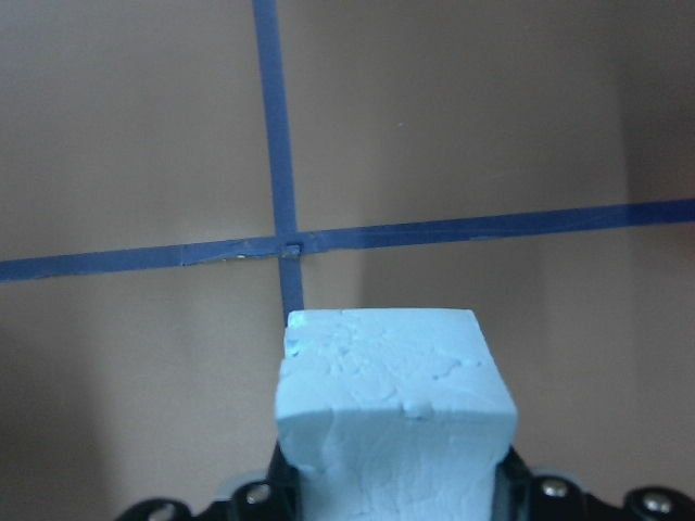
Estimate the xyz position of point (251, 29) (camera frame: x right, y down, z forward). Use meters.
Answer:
(-0.043, -0.101, 0.221)

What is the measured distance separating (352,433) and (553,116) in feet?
0.544

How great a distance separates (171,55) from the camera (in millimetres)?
224

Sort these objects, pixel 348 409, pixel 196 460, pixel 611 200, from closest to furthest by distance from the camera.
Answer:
pixel 348 409
pixel 611 200
pixel 196 460

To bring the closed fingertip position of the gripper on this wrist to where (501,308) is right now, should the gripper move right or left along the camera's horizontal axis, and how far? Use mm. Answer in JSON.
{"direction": "right", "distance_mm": 56}

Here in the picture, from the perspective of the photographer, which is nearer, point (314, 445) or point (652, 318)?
point (314, 445)

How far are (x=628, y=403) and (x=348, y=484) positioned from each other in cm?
17.3

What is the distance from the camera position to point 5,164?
0.768 ft

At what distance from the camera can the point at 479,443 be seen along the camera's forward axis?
0.397 feet

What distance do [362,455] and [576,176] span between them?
15.9 cm

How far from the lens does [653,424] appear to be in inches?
9.00

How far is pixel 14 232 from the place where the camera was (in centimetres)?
23.7

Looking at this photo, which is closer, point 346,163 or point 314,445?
point 314,445

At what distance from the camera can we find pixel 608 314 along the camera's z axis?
22.5 centimetres

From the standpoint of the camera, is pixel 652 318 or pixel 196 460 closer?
pixel 652 318

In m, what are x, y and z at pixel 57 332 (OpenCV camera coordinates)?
(-0.140, 0.035, 0.242)

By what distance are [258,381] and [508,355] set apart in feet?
0.380

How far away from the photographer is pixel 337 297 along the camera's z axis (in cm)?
23.1

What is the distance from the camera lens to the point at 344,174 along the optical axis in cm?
22.5

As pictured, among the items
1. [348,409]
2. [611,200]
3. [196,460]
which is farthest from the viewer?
[196,460]

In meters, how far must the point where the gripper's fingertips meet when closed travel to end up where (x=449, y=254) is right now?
0.095

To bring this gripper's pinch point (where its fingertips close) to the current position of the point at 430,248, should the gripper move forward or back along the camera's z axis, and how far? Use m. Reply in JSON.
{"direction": "forward", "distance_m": 0.066}

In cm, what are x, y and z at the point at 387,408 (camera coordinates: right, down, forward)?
(0.9, 3.5, 12.0)

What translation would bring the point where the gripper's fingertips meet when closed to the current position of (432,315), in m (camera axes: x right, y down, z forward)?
(0.015, -0.040, 0.004)

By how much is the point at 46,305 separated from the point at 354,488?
197mm

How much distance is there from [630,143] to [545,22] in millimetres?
63

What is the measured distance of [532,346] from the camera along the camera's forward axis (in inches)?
8.99
